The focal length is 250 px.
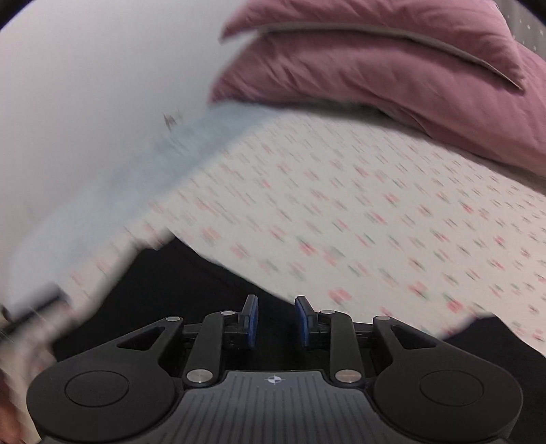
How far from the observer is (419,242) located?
23.3 centimetres

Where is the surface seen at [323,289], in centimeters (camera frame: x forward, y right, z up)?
(21.6, 4.1, -4.5)

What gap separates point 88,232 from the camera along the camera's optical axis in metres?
0.306

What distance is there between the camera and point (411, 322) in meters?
0.179

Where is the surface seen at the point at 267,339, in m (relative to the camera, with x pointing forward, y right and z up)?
(0.161, -0.006, -0.069)

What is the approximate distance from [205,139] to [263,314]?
15.27 inches

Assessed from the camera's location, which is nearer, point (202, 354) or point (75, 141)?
point (202, 354)

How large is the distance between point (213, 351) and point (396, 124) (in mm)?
498

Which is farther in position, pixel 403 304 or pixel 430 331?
pixel 403 304

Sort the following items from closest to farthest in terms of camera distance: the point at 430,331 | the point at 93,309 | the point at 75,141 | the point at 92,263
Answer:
the point at 430,331 → the point at 93,309 → the point at 92,263 → the point at 75,141

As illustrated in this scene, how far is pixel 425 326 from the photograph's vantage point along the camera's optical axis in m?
0.173

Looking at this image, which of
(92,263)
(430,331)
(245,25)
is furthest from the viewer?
(245,25)

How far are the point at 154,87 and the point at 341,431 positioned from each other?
125.3 centimetres

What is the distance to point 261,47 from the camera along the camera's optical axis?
472 millimetres

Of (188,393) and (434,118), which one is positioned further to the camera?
(434,118)

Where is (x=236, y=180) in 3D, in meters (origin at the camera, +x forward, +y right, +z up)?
(0.344, -0.056, 0.080)

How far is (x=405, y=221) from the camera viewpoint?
254mm

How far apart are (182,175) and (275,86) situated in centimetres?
29.1

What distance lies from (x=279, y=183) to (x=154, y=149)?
12.00 inches

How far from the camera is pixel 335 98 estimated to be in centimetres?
43.4

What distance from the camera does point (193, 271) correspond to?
237mm

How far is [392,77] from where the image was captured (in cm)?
33.5

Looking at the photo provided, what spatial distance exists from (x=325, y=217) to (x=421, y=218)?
0.374ft
